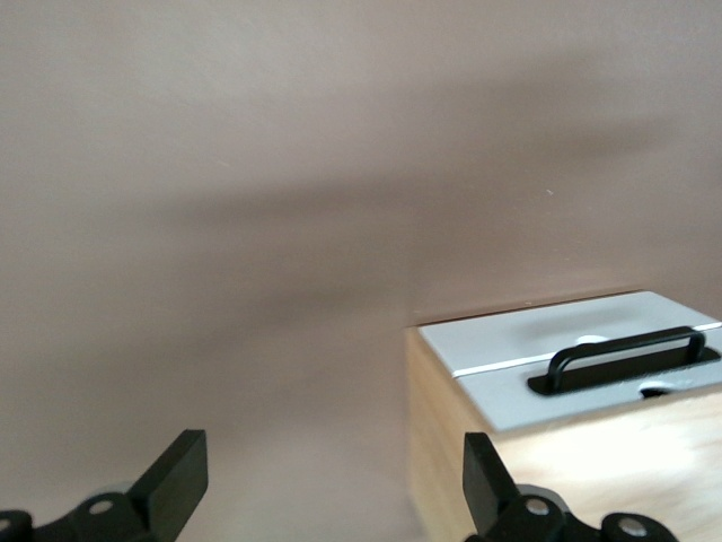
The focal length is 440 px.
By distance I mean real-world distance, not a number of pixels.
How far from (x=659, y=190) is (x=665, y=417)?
317mm

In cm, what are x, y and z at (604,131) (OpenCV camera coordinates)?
(27.6, -16.6, 50.0)

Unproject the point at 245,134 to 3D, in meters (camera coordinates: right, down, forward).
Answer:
(-0.112, -0.132, 0.409)

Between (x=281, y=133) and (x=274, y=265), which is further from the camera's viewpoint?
(x=274, y=265)

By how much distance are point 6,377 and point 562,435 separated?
51.5 centimetres

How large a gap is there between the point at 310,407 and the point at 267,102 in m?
0.340

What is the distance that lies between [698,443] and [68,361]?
1.953 ft

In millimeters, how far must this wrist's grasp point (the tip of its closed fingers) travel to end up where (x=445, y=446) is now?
302

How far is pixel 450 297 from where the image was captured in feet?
1.711

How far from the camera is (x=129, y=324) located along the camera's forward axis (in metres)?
0.440

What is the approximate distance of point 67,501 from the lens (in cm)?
48.5

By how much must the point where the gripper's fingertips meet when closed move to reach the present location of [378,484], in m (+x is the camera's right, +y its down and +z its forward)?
(0.029, 0.221, 0.426)

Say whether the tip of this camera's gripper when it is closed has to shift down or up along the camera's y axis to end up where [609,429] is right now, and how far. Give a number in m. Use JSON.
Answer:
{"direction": "down", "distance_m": 0.060}

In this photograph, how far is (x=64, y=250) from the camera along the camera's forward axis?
0.404 meters

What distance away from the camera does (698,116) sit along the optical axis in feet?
1.717

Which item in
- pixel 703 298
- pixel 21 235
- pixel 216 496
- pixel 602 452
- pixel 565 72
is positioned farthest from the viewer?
pixel 703 298

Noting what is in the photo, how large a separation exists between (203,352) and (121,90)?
0.861ft

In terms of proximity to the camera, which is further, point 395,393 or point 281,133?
point 395,393

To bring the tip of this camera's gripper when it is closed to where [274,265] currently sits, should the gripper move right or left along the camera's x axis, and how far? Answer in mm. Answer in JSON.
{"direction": "left", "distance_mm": 84}

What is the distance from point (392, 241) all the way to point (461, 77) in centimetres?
18.1

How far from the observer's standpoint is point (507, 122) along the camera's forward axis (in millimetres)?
468

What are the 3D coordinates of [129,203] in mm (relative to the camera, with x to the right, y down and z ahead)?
(-219, -67, 404)

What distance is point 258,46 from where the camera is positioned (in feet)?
1.274

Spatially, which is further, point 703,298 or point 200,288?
point 703,298

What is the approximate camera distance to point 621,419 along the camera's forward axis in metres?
0.346

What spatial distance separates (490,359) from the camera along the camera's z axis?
0.435 metres

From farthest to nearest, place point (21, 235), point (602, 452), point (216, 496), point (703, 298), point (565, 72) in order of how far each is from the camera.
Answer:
point (703, 298) > point (216, 496) > point (565, 72) > point (21, 235) > point (602, 452)
